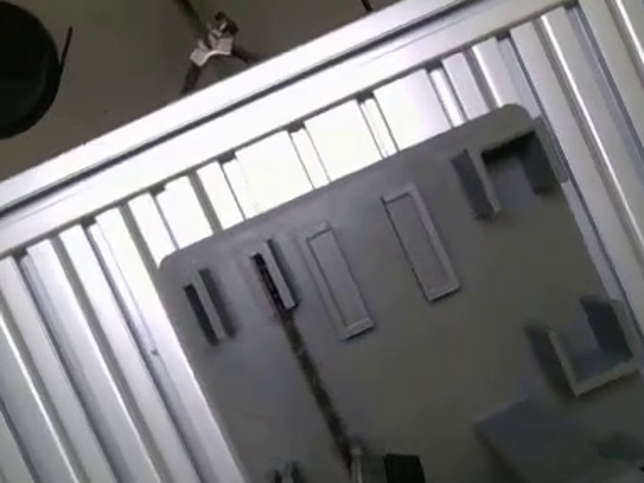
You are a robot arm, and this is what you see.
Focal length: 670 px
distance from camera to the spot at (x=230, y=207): 348 mm
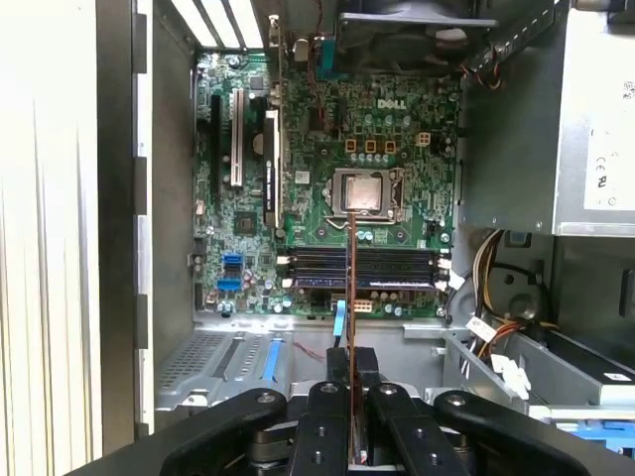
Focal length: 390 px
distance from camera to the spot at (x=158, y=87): 286 mm
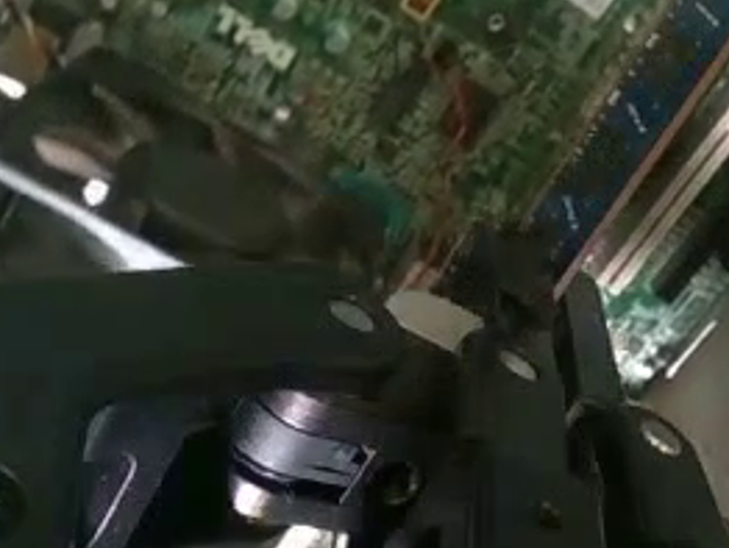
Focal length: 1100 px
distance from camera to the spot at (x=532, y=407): 114 mm
